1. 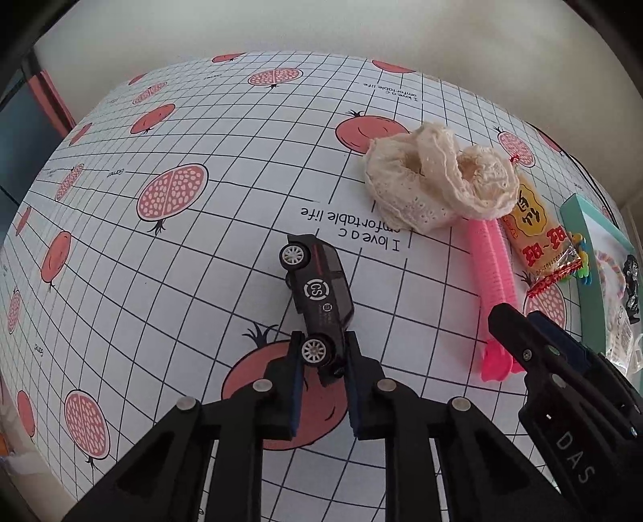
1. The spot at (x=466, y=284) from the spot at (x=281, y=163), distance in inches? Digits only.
6.7
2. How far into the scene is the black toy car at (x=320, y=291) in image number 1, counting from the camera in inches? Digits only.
4.3
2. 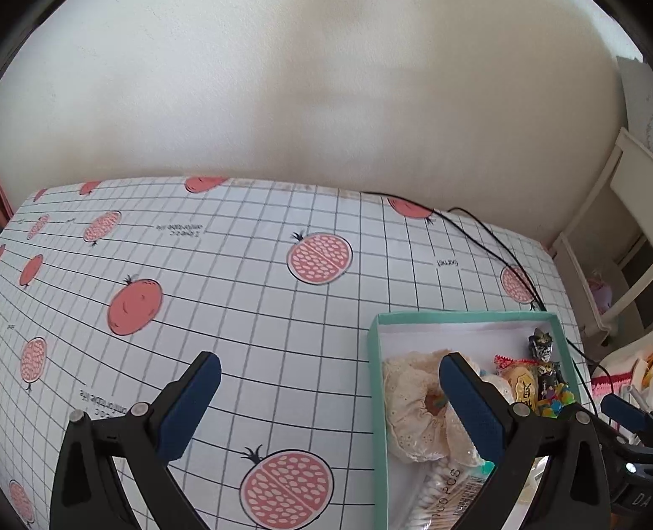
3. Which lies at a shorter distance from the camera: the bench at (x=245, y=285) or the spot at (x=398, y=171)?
bench at (x=245, y=285)
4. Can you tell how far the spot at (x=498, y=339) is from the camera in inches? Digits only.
8.4
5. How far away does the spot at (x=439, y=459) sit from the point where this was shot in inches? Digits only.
4.9
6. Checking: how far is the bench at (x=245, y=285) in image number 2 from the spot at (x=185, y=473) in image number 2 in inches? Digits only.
6.9
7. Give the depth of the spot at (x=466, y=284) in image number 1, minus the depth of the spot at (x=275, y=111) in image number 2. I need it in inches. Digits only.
-5.8
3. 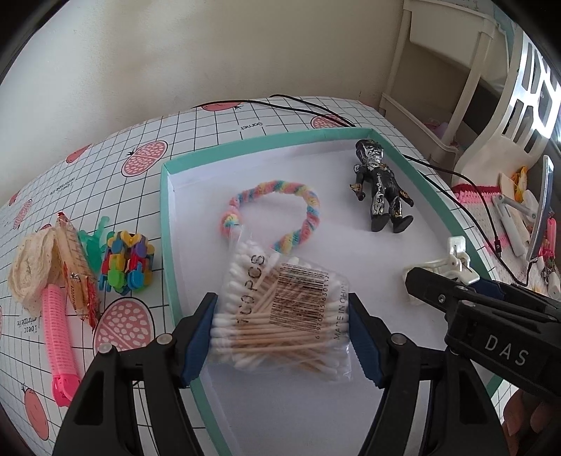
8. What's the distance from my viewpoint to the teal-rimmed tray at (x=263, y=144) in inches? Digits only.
7.3
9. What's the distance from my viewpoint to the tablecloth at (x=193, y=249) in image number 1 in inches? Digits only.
6.3
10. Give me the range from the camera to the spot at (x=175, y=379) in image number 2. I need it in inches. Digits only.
6.7
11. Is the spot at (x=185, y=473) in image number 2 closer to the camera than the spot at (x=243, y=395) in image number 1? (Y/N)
N
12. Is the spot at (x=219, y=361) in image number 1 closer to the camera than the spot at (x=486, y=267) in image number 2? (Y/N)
Y
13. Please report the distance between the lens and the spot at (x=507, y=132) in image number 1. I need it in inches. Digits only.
8.5
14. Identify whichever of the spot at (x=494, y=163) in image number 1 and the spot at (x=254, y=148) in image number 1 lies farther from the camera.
spot at (x=254, y=148) in image number 1
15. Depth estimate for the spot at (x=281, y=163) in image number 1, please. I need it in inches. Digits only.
7.4
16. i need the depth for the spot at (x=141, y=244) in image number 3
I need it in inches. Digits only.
4.8
